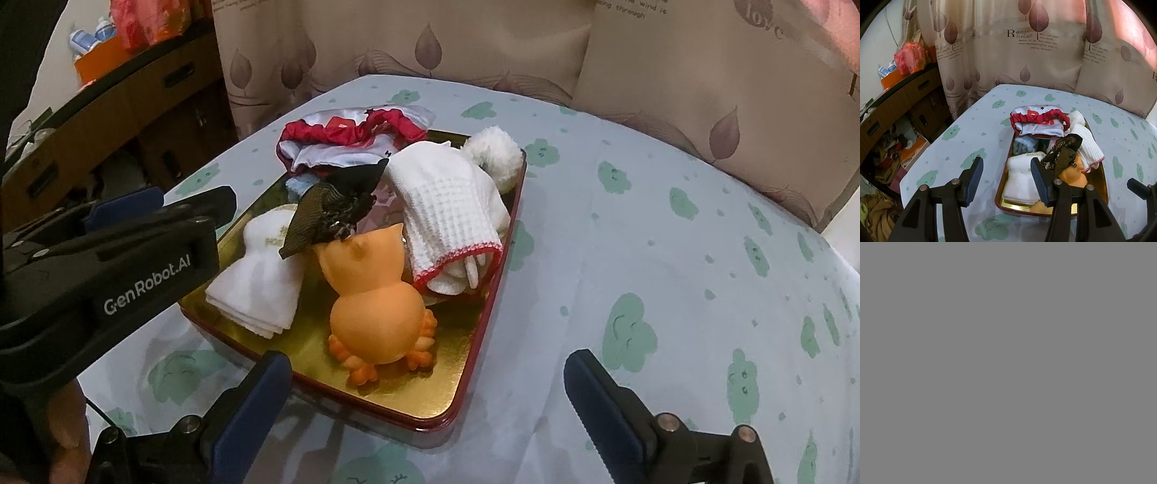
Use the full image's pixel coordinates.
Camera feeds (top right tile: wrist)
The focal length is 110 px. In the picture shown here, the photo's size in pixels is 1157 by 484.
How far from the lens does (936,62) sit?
22.52 inches

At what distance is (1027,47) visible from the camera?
0.404 meters

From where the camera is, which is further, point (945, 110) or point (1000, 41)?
point (945, 110)

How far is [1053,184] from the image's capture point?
7.3cm

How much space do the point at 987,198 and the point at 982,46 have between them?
590mm

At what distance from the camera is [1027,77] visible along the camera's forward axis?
1.655ft

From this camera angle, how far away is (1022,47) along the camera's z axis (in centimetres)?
41.3

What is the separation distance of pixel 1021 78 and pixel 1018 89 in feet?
0.236

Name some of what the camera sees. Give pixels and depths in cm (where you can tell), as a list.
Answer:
- red bag (910, 58)
- blue cloth (1025, 145): 20.9 cm
- leaf-print curtain (1008, 46): 43.6 cm
- red-rimmed gold tray (1104, 188)
- folded white towel (1019, 180): 15.8 cm
- wooden cabinet (897, 104)

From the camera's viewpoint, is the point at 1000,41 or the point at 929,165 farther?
the point at 1000,41

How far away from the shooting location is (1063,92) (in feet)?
1.529

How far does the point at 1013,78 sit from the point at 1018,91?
3.82 inches

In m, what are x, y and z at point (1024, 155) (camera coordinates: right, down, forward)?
(0.028, 0.043, 0.177)

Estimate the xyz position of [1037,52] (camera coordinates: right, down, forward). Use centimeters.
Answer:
(13.3, -32.4, 40.0)

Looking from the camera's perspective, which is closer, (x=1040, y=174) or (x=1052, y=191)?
(x=1052, y=191)

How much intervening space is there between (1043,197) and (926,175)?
10.05 inches

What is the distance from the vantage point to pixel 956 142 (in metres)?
0.279

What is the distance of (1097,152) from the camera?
143 mm
